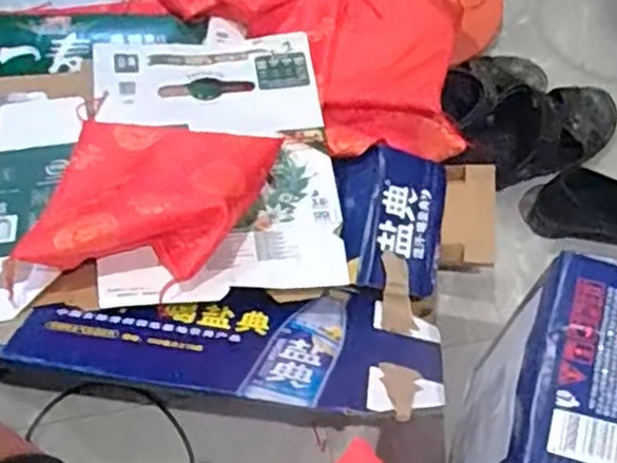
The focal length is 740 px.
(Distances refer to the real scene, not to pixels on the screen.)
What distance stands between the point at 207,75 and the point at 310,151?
0.167m

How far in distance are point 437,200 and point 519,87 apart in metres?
0.191

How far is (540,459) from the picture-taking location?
50.0 cm

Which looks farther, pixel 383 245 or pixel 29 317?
pixel 383 245

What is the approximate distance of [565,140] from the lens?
0.932 metres

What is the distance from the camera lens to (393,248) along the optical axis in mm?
843

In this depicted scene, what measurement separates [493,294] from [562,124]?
234mm

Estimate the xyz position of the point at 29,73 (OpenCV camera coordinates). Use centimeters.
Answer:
(-32.8, -18.1, 91.7)

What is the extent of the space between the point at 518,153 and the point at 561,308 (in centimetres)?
41.8

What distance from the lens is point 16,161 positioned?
84.8 centimetres

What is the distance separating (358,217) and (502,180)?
8.00 inches

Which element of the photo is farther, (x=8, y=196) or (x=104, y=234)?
(x=8, y=196)

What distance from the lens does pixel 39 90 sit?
0.891 meters

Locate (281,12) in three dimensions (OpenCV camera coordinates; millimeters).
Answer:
(-31, -265, 954)

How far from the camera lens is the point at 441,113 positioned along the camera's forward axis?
913 millimetres

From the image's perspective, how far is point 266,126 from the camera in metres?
0.881

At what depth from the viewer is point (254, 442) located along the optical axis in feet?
2.593

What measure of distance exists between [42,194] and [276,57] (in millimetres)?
330

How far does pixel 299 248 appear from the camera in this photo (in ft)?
2.614

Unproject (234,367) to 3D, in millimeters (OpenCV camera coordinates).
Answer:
(-66, 126, 664)

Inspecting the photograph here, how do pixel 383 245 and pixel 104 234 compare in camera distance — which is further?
pixel 383 245
